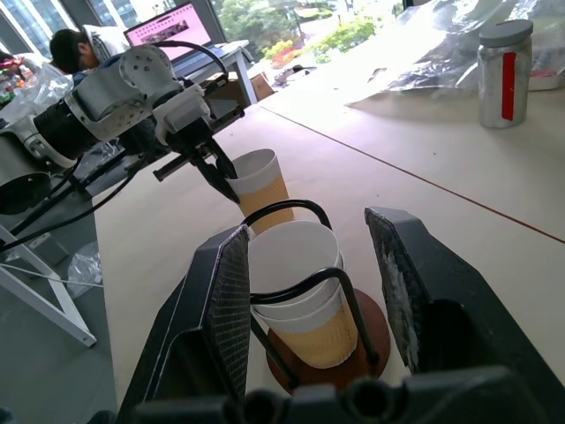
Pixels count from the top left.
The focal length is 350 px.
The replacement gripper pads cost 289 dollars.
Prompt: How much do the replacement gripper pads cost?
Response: The replacement gripper pads cost 289 dollars.

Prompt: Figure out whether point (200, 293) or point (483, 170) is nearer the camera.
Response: point (200, 293)

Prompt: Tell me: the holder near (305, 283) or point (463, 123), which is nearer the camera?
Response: the holder near (305, 283)

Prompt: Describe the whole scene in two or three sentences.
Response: A dark gripper reaches over a pale table towards stacked paper cups in a black wire holder with a round brown base. Another robot arm is at a separate paper cup, and a silvery can stands further back. Behind the table are a person, an open laptop and large windows with greenery outside.

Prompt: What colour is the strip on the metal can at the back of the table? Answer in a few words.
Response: It is red.

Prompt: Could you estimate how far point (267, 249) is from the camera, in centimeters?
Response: around 24.0 centimeters

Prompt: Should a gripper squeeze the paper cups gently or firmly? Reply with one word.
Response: Gently

